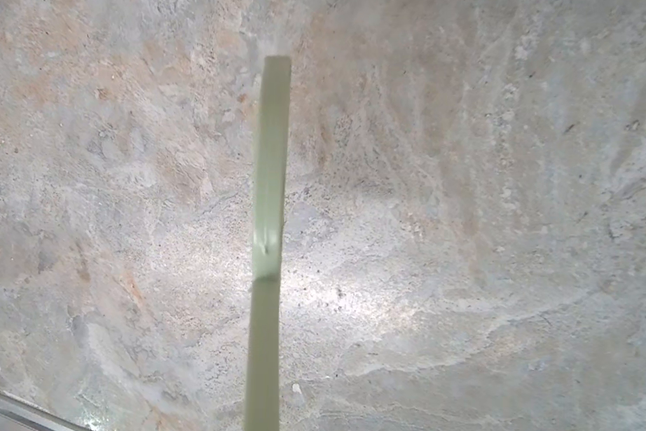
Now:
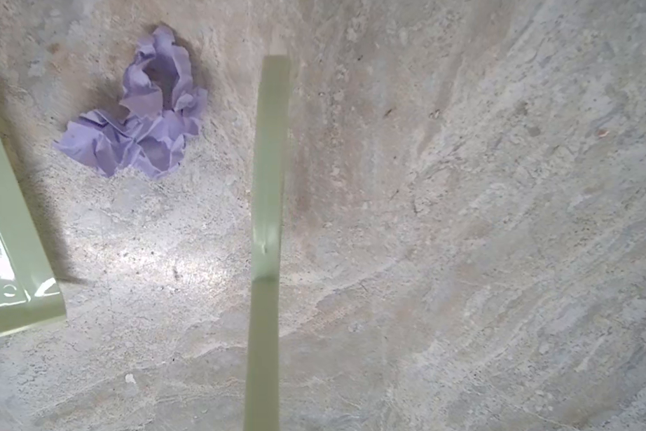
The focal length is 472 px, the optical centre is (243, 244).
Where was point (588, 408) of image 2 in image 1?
out of view
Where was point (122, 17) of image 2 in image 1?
[296, 66]
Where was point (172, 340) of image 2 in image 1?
[337, 356]
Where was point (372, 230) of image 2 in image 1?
[553, 256]
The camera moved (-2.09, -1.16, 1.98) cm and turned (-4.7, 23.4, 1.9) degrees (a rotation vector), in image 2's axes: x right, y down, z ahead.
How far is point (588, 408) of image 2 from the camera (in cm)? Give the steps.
Match in image 1: out of view, so can't triangulate
Depth by eye ≈ 30.0 cm
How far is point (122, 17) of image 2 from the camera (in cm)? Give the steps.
Match in image 1: (296, 66)
Lens distortion: small, but non-square pixels can throw off triangulation
Depth by eye ≈ 21.0 cm
